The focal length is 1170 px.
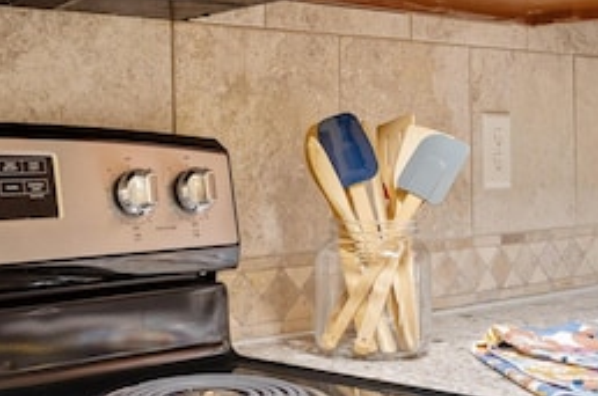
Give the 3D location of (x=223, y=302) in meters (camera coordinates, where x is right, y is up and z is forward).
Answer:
(-0.08, -0.12, 1.30)

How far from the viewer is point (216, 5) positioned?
4.27 feet

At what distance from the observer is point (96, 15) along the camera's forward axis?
4.20ft

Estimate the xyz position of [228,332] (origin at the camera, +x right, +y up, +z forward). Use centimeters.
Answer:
(-8, -15, 131)

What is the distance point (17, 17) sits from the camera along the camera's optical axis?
3.97 feet

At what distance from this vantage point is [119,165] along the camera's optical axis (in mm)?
1184

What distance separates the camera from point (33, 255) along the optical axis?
3.61ft

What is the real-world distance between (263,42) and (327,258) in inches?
11.9

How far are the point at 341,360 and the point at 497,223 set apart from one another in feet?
1.88

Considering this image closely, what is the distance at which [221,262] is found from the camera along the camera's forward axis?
1278 millimetres

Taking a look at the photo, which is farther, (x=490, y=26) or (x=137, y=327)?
(x=490, y=26)

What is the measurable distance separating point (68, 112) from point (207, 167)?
163 mm

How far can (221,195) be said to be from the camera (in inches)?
50.4

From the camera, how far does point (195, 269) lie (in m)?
1.26

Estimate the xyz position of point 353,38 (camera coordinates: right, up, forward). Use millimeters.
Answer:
(73, 218, 1593)

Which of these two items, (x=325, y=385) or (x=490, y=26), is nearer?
(x=325, y=385)

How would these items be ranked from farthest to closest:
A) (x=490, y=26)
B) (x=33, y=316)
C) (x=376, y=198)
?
(x=490, y=26), (x=376, y=198), (x=33, y=316)

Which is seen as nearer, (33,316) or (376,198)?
(33,316)

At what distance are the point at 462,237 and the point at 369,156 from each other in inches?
19.4

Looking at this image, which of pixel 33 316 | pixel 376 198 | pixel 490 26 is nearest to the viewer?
pixel 33 316

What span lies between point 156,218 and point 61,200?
12cm

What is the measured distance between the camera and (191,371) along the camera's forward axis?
1.25 m

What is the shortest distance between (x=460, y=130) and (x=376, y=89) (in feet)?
0.64
